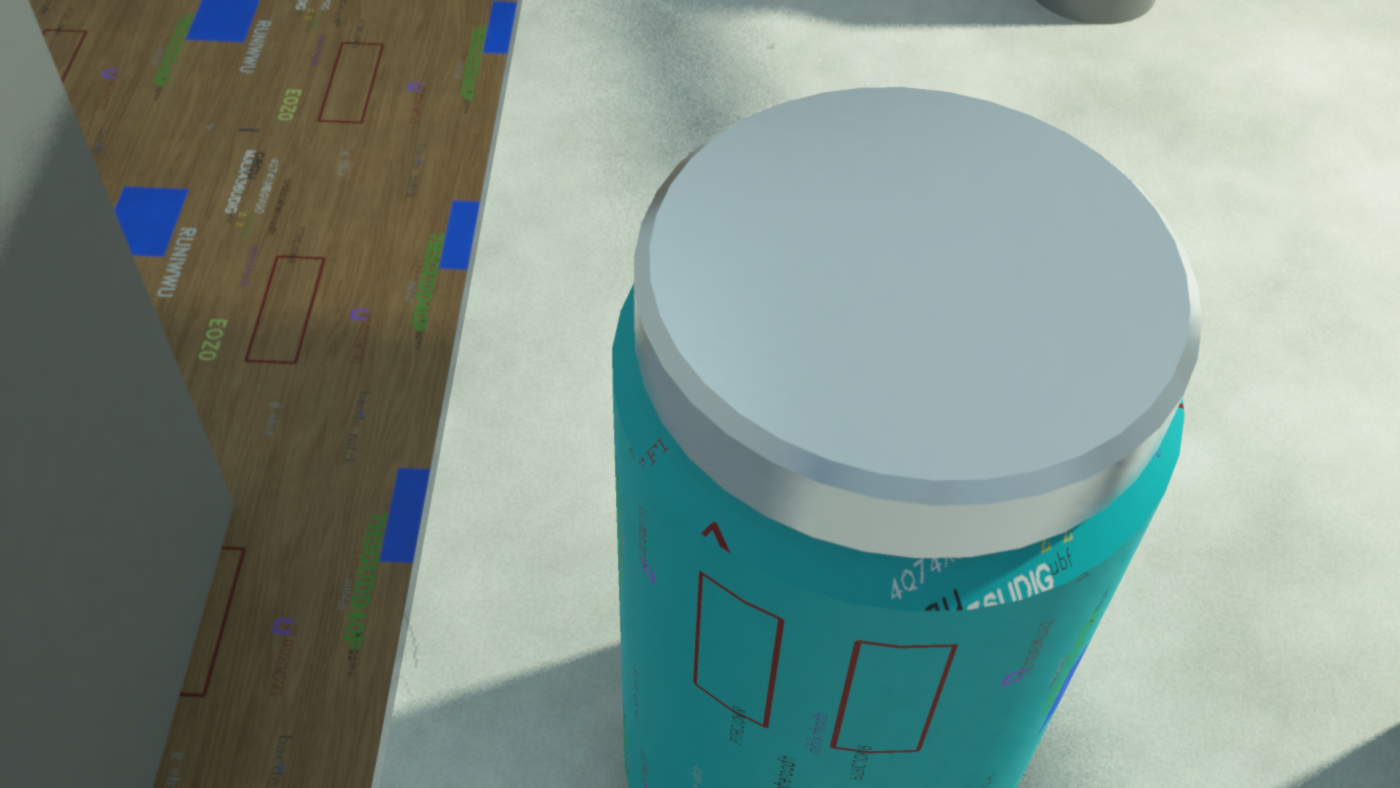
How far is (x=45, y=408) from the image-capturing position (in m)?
0.810

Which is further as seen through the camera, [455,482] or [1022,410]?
[455,482]

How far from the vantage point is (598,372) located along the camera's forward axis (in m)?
0.357

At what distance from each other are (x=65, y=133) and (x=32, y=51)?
0.189 feet

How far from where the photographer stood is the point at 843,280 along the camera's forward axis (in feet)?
0.573

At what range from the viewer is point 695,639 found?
19.6 cm

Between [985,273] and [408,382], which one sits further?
[408,382]

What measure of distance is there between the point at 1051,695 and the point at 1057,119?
25.5cm

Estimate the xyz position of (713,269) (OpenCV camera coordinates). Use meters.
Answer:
(0.002, -0.015, 0.175)

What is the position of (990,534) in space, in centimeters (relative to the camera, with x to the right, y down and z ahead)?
(3.3, 1.6, 16.2)

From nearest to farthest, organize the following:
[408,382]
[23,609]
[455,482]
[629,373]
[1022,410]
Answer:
[1022,410], [629,373], [455,482], [23,609], [408,382]

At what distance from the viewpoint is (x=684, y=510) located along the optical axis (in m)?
0.176

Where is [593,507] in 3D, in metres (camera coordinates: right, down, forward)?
(-0.025, 0.027, 0.331)

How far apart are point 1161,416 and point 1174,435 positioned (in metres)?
0.022

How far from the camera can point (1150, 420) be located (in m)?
0.163

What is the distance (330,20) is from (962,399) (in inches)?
59.48

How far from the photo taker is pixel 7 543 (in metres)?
0.772

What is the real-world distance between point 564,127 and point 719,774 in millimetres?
241

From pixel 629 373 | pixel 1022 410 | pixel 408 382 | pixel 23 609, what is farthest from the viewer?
pixel 408 382

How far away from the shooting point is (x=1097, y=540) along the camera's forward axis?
0.173 metres

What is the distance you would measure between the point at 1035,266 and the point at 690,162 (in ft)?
0.154

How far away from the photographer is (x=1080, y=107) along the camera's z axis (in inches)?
16.80

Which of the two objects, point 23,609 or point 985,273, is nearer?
point 985,273
